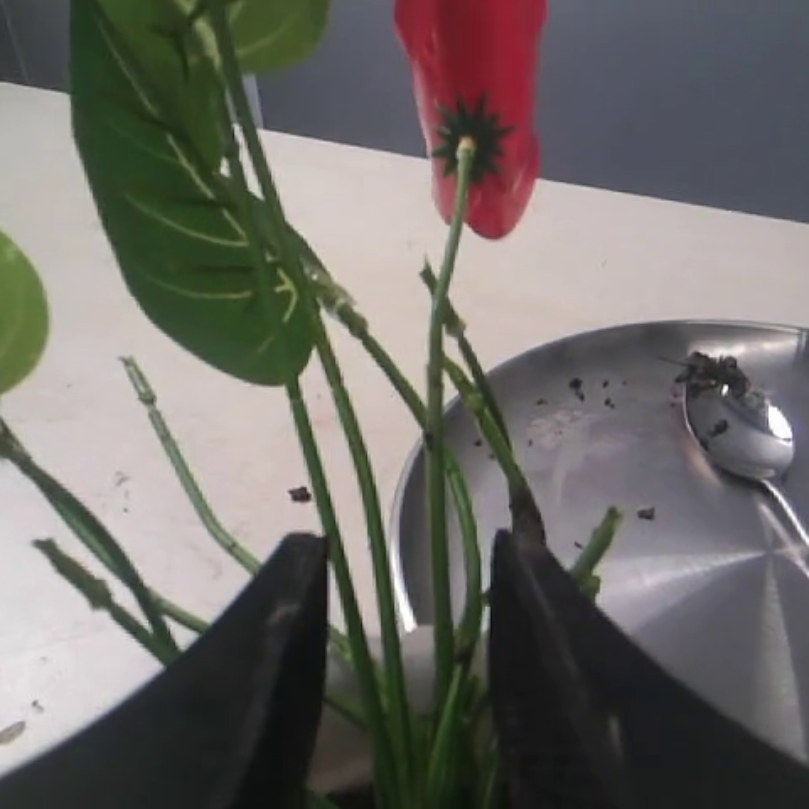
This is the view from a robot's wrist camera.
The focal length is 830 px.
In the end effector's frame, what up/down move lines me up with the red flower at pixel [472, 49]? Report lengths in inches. 2.9 in up.
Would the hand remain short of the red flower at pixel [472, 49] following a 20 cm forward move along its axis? No.
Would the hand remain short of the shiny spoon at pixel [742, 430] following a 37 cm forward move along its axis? No.
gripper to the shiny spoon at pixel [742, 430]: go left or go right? Right.
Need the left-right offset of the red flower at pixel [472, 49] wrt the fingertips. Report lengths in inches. 0.7 in to the right.
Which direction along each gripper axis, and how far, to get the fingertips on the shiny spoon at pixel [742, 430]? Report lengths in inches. 5.1 in to the right, 2.5 in down, 7.7 in forward.
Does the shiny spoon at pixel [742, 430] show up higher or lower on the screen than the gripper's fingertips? Higher.
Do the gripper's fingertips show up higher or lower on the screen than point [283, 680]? Higher.
